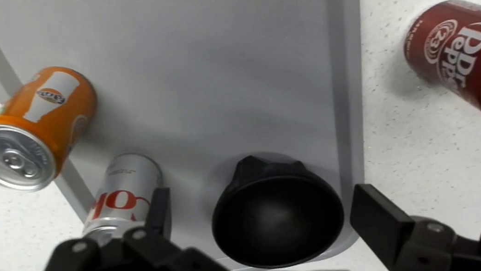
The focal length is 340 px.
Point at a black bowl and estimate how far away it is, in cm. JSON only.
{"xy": [278, 212], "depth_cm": 36.2}
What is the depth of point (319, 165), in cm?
35.2
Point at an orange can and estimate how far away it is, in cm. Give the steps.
Pixel: (25, 138)
Edges: (9, 100), (66, 157)
Apparent size = sqrt((66 - 9)^2 + (157 - 100)^2) = 81 px
Real size ≈ 5.4 cm
Depth = focal length * real size / apparent size = 340 * 5.4 / 81 = 22.7 cm
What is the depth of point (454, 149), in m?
0.343
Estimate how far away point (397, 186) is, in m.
0.371
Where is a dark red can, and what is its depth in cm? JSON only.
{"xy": [448, 36], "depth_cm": 23.4}
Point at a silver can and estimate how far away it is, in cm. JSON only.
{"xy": [132, 180], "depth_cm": 30.5}
